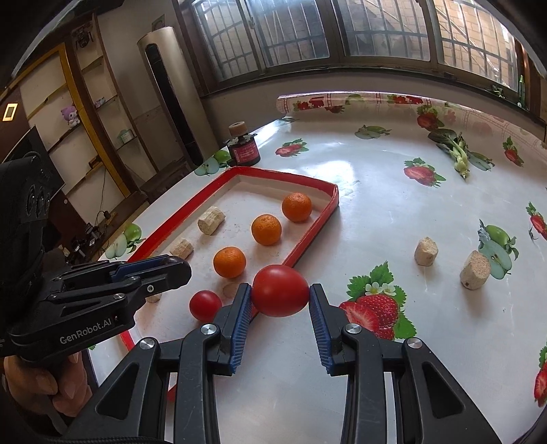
> What's the depth to the spot at pixel (290, 100)? (Unit: millimeters)
around 485 mm
> Depth-wise, the spot at pixel (192, 193) or the spot at pixel (406, 185): which comes first?
the spot at pixel (406, 185)
> Tell me the distance from the viewpoint to the spot at pixel (163, 243). (Unit: millimeters)
around 291 mm
> Are the camera and the spot at pixel (168, 165) separated by more than 2500 mm?
no
